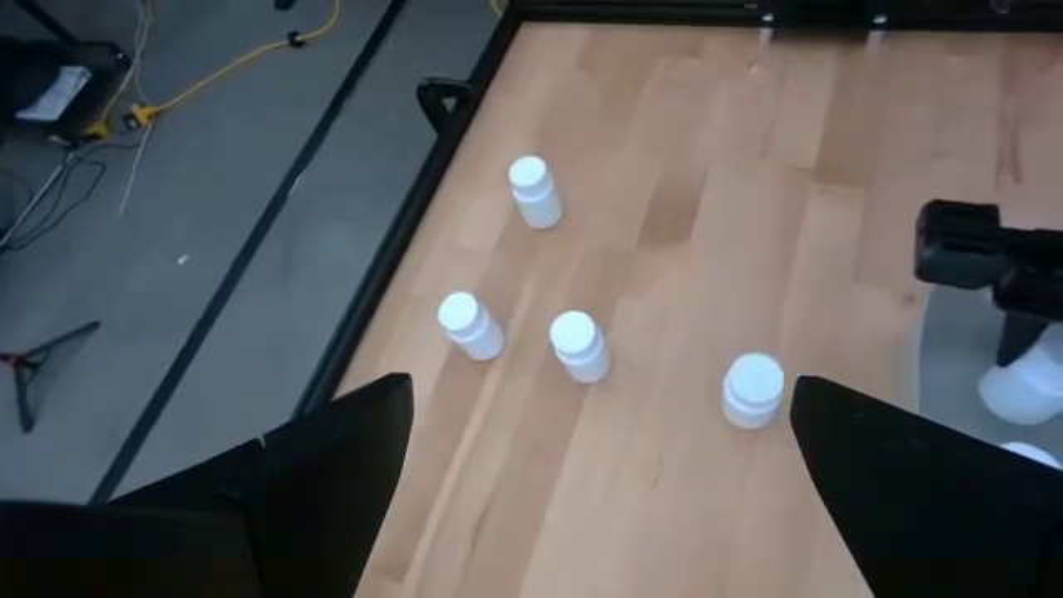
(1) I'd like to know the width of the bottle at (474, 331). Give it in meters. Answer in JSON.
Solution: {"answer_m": 0.038}
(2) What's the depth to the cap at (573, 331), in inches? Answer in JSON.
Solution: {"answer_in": 16.6}
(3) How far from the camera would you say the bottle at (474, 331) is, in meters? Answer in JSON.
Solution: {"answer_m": 0.462}
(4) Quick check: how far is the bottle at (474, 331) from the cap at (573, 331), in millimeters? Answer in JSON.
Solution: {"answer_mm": 92}
